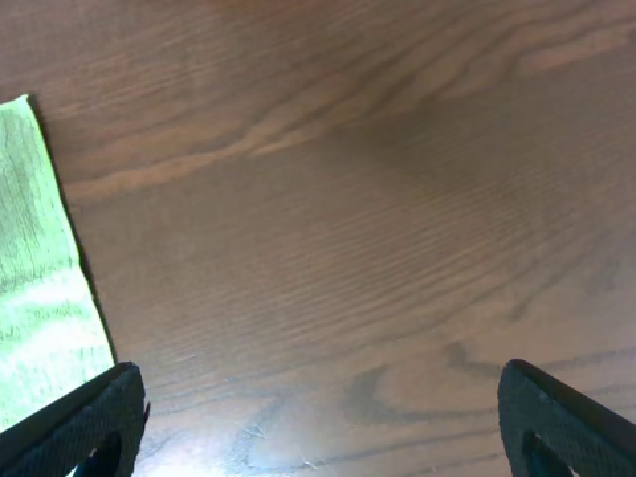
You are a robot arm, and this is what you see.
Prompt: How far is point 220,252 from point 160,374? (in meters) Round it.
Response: about 0.10 meters

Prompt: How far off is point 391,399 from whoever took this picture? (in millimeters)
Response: about 308 millimeters

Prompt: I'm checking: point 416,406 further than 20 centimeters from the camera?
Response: yes

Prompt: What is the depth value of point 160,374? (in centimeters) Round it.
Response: about 31 centimeters

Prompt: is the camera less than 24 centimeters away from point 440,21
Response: no

